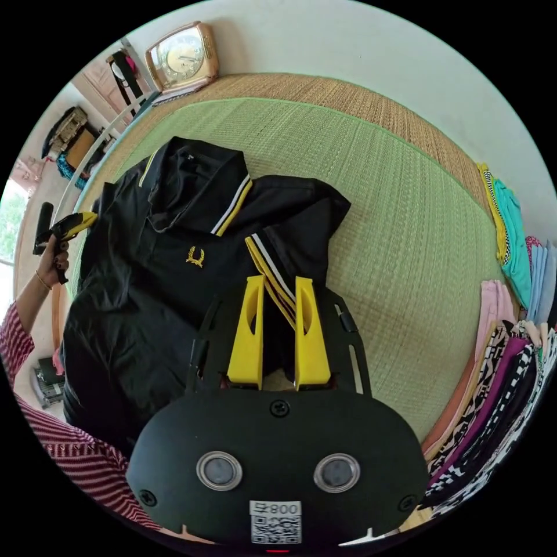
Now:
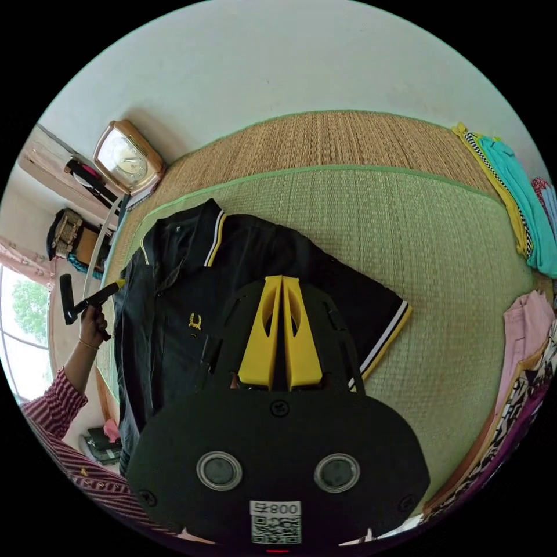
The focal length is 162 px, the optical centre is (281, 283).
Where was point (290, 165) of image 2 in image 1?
[357, 116]
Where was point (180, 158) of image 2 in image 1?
[237, 73]
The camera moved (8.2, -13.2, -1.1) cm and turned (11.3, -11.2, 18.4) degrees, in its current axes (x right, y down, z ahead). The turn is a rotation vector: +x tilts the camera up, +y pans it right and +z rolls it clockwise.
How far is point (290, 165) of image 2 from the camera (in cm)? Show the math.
In image 1: (357, 116)
Lens distortion: too large to triangulate
Estimated depth ≈ 28.2 cm
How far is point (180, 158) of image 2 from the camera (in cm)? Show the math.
In image 1: (237, 73)
Lens distortion: too large to triangulate
Estimated depth ≈ 48.1 cm
